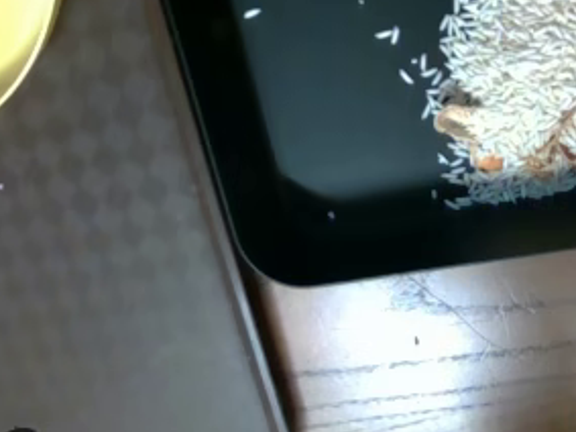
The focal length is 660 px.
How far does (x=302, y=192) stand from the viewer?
0.290 metres

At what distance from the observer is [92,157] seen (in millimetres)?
309

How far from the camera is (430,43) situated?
255 mm

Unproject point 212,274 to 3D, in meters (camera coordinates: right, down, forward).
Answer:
(-0.034, 0.027, 0.313)

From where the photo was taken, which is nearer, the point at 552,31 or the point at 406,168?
the point at 552,31

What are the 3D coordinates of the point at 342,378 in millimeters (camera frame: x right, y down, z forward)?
(27, 79, 318)

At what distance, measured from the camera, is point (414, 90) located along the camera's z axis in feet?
0.861

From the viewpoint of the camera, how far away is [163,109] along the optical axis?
29.3 cm

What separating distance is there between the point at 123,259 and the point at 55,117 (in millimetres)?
70

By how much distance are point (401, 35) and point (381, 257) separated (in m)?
0.089

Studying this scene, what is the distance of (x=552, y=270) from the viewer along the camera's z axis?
275 mm

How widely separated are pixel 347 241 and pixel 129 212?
0.336 feet

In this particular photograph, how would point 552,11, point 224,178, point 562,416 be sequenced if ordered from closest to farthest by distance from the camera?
1. point 552,11
2. point 224,178
3. point 562,416

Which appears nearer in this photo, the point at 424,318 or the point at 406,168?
the point at 406,168

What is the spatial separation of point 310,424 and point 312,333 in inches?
2.09

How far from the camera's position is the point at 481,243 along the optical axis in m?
0.260

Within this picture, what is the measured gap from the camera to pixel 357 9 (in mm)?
259

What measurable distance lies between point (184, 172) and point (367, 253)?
89mm

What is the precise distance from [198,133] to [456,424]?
7.23 inches

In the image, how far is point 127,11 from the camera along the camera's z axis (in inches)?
11.15

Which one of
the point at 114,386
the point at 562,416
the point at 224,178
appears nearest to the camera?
the point at 224,178

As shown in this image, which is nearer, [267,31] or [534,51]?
[534,51]

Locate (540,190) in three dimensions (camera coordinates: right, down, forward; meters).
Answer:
(0.104, -0.011, 0.262)
